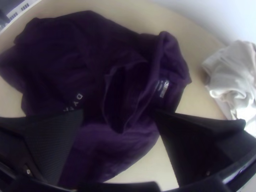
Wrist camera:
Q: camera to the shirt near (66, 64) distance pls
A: The depth is 25.9 centimetres.
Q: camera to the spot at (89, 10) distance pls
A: The depth is 35.1 centimetres.
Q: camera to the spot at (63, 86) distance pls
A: The depth is 24.1 centimetres.
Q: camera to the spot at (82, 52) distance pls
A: The depth is 26.6 centimetres.
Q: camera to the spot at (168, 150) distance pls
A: The depth is 8.7 centimetres.
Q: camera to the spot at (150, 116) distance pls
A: The depth is 21.9 centimetres.
